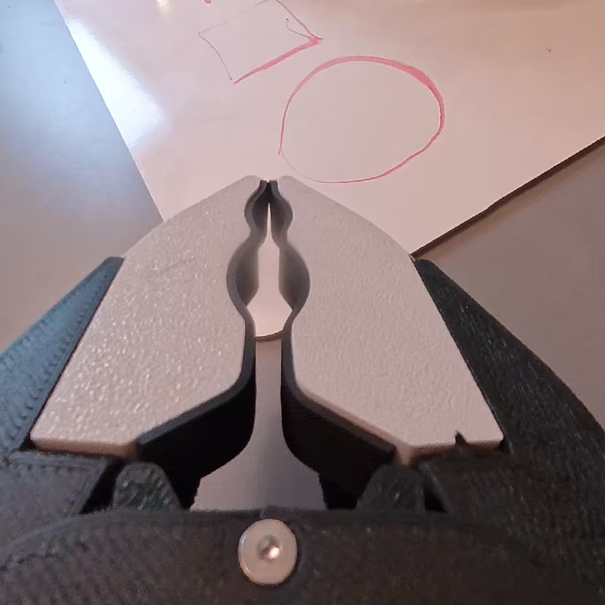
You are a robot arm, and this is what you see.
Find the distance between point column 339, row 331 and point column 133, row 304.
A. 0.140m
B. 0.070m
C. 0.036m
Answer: C
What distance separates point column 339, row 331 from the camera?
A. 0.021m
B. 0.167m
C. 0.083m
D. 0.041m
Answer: C
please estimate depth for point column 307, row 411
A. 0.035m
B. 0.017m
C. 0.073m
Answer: C
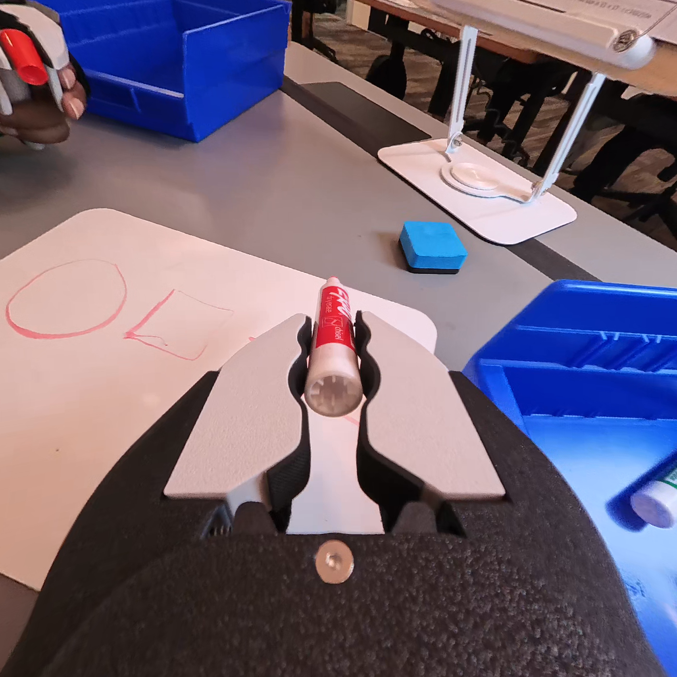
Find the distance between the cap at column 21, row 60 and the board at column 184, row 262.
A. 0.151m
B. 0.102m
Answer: A
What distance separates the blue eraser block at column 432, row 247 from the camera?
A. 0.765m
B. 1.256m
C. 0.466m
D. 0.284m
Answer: D
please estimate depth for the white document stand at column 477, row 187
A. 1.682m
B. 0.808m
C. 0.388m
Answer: C
